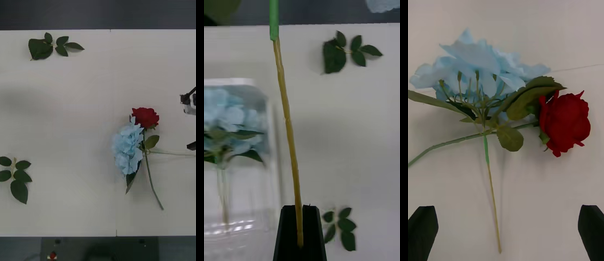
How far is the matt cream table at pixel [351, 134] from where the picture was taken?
The matt cream table at pixel [351, 134] sits about 44.8 centimeters away.
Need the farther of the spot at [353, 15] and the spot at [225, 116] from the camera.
The spot at [353, 15] is further.
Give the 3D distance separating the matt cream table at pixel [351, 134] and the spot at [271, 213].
Close to 29.6 centimeters.
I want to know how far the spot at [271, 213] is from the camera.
Somewhere near 40.1 centimeters.
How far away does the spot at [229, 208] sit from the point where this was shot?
Roughly 38.9 centimeters from the viewpoint.
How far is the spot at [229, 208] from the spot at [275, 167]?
15.0 centimeters
